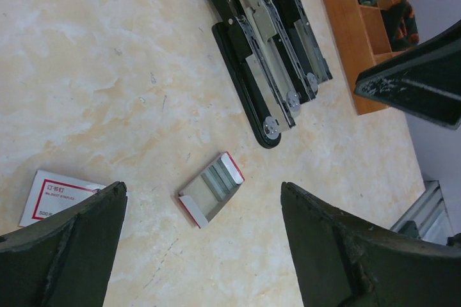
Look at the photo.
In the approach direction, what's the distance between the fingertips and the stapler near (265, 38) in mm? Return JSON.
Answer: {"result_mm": 252}
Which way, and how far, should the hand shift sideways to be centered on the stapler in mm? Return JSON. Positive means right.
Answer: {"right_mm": 78}
